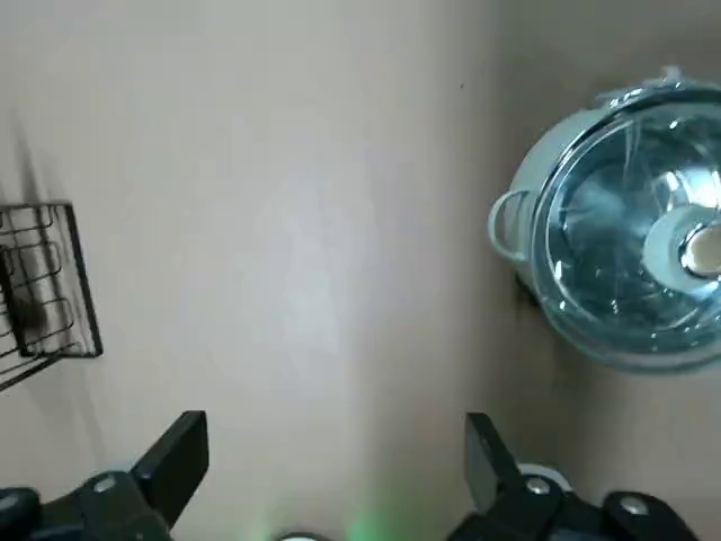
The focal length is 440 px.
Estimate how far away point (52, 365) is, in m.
0.672
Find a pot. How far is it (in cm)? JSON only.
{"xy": [626, 276], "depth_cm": 47.2}
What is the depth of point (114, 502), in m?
0.089
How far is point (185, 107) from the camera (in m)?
0.548
